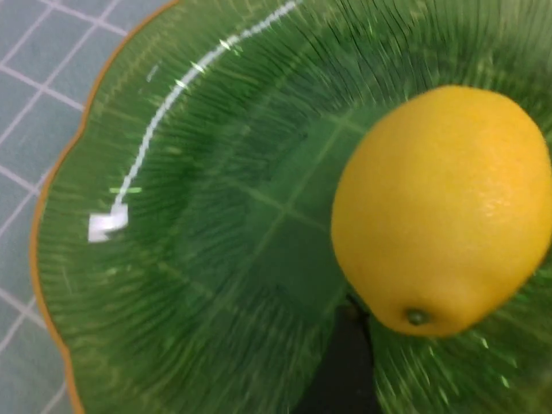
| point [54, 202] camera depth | 8.5 inches. |
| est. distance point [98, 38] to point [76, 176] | 5.1 inches. |
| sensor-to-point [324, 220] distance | 8.8 inches. |
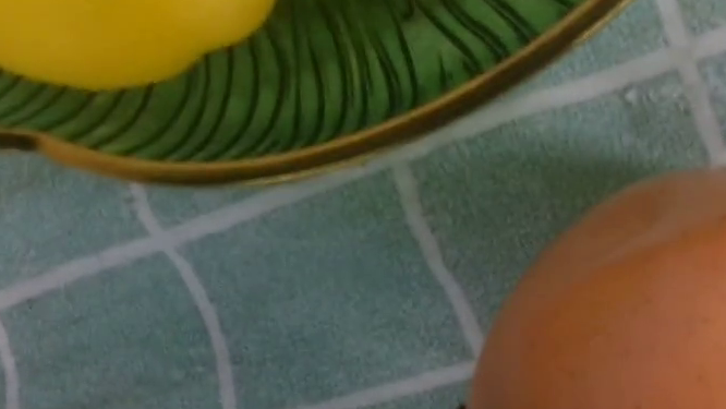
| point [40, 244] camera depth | 7.5 inches. |
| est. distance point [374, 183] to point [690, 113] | 2.0 inches. |
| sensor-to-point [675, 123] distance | 6.0 inches. |
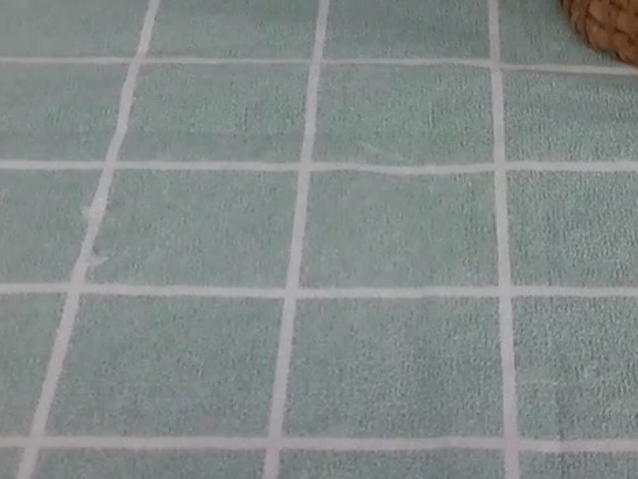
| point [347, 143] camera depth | 12.9 inches. |
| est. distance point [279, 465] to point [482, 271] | 2.8 inches. |
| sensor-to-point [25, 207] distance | 12.5 inches. |
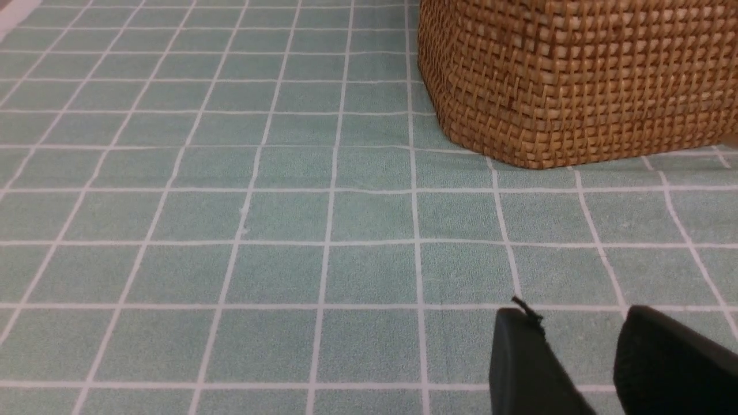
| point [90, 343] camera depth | 9.8 inches. |
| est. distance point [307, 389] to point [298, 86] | 10.0 inches. |
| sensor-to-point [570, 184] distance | 12.8 inches. |
